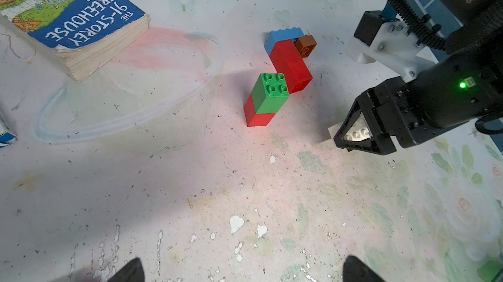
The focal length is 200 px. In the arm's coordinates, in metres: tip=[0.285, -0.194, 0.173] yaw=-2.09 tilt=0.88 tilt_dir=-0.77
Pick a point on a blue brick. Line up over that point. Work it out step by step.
Blue brick: at (283, 35)
Spot straight below the gripper: (204, 242)
Error right in the picture ≈ 0.107 m
Error up in the picture ≈ 0.301 m
Picture right, in the arm's axes = (cos(yaw), sin(yaw)) = (cos(-2.09), sin(-2.09)) = (-0.496, -0.868)
Picture up, in the arm's axes = (-sin(yaw), cos(yaw)) = (0.868, -0.496)
Move = error right · picture right + error up · picture up = 0.107 · (-0.496, -0.868) + 0.301 · (0.868, -0.496) = (0.208, -0.242) m
New position = tip + move = (0.285, -0.194) + (0.208, -0.242) = (0.493, -0.436) m
Length of the move = √(0.208² + (-0.242)²) = 0.319 m
Already lined up (within 0.02 m)? 0.319 ≥ 0.02, so no
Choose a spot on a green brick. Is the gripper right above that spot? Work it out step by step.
Green brick: at (271, 95)
Spot straight below the gripper: (204, 242)
Error right in the picture ≈ 0.059 m
Error up in the picture ≈ 0.151 m
Picture right, in the arm's axes = (cos(yaw), sin(yaw)) = (cos(-2.09), sin(-2.09)) = (-0.496, -0.868)
Picture up, in the arm's axes = (-sin(yaw), cos(yaw)) = (0.868, -0.496)
Move = error right · picture right + error up · picture up = 0.059 · (-0.496, -0.868) + 0.151 · (0.868, -0.496) = (0.102, -0.126) m
New position = tip + move = (0.285, -0.194) + (0.102, -0.126) = (0.387, -0.320) m
Length of the move = √(0.102² + (-0.126)²) = 0.162 m
Lined up (within 0.02 m)? 0.162 ≥ 0.02, so no
